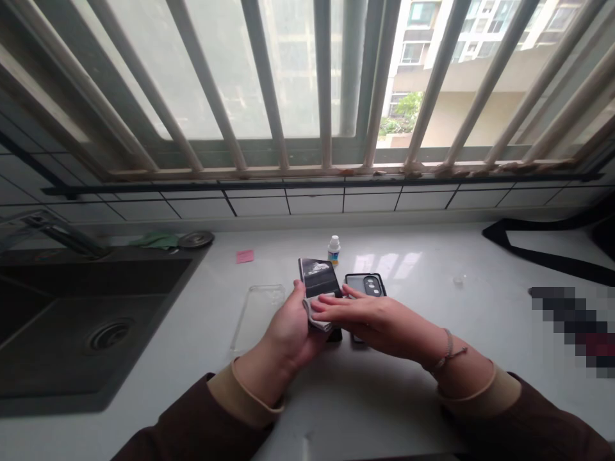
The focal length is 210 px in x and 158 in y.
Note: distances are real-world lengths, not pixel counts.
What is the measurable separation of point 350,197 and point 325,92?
0.287m

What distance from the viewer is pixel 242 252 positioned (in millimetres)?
530

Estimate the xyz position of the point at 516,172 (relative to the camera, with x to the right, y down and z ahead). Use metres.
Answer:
(0.524, -0.194, 0.463)

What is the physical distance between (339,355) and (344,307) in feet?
0.449

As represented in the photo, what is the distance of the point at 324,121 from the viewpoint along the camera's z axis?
410mm

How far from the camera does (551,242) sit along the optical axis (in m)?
0.461

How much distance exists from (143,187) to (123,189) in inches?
1.93

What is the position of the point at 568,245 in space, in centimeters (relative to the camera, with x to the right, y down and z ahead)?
(66.0, 5.0, 45.4)

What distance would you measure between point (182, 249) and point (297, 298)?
0.422m

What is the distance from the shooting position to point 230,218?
605 millimetres

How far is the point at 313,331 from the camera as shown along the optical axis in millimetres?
291

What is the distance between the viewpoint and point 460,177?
476 mm

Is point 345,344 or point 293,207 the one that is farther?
point 293,207

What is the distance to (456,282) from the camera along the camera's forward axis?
41.0cm

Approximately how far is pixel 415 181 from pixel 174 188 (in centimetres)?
59.6

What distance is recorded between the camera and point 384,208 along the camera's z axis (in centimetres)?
56.1

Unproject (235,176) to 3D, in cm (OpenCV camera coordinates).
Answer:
(-16.7, -16.9, 50.8)

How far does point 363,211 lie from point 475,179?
0.299 metres

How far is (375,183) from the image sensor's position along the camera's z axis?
50.2 centimetres
